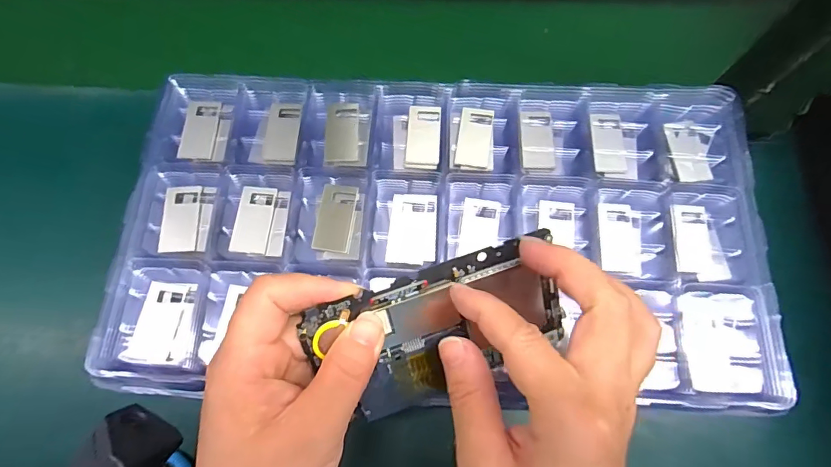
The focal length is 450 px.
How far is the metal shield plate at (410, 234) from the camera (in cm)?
28.3
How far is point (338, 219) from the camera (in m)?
0.284
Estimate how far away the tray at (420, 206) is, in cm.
28.1
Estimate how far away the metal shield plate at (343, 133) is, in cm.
30.6
